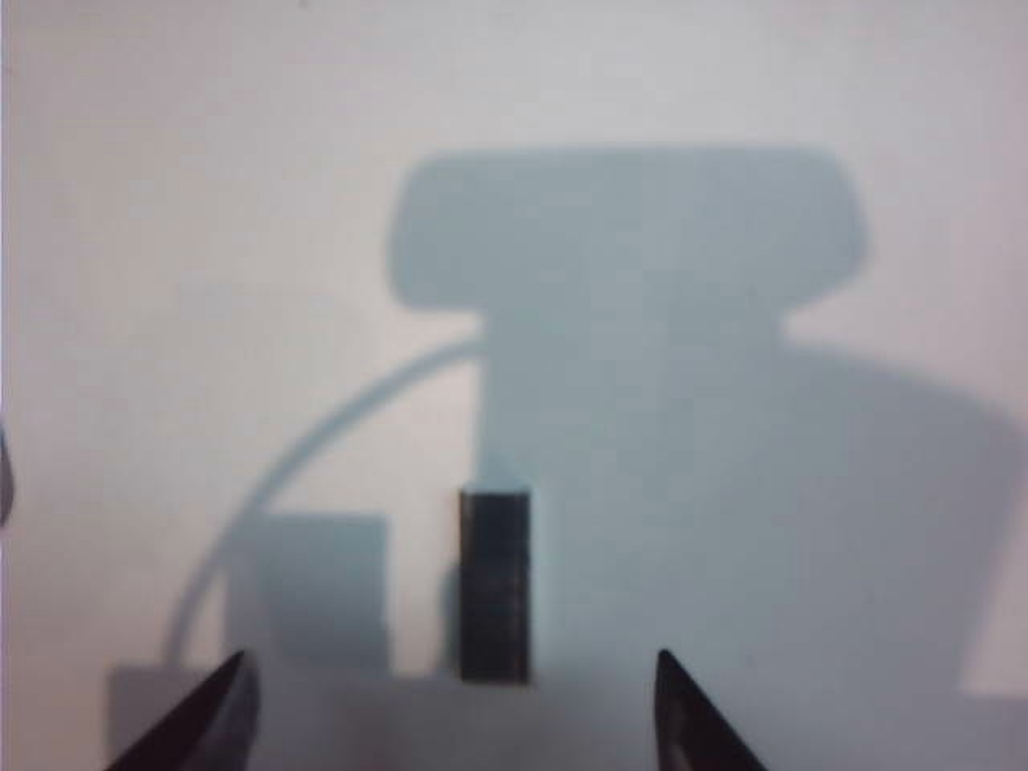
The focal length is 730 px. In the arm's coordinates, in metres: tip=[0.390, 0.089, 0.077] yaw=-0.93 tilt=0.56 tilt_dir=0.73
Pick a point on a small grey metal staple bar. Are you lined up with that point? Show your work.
Small grey metal staple bar: at (493, 583)
Where the gripper would land: (486, 590)
Error right in the picture: about 0.001 m
Error up in the picture: about 0.000 m
Picture right, in the arm's axes = (cos(yaw), sin(yaw)) = (cos(-0.93), sin(-0.93)) = (0.598, -0.802)
Picture up, in the arm's axes = (-sin(yaw), cos(yaw)) = (0.802, 0.598)
Move = error right * picture right + error up * picture up = 0.001 * (0.598, -0.802) + 0.000 * (0.802, 0.598) = (0.001, -0.001) m
Goal = tip + move = (0.390, 0.089) + (0.001, -0.001) = (0.391, 0.088) m
Length of the move = sqrt(0.001^2 + (-0.001)^2) = 0.001 m
Lined up (within 0.02 m)? 0.001 < 0.02, so yes
